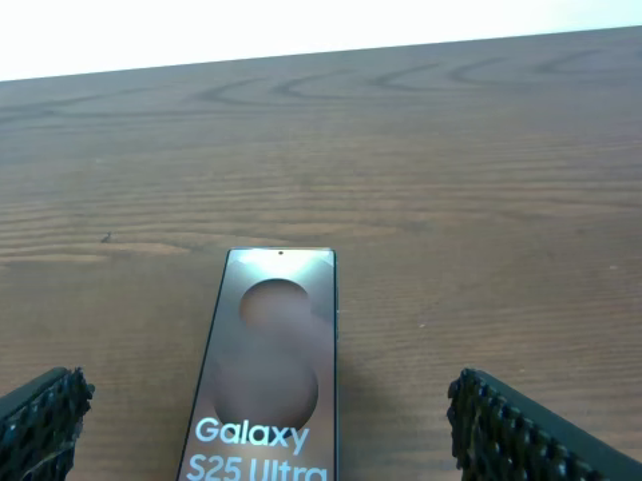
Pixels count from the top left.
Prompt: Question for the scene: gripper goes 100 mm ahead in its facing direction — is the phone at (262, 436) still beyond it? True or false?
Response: false

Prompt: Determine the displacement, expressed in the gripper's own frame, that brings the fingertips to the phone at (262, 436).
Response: left by 3 mm / down by 110 mm / forward by 80 mm

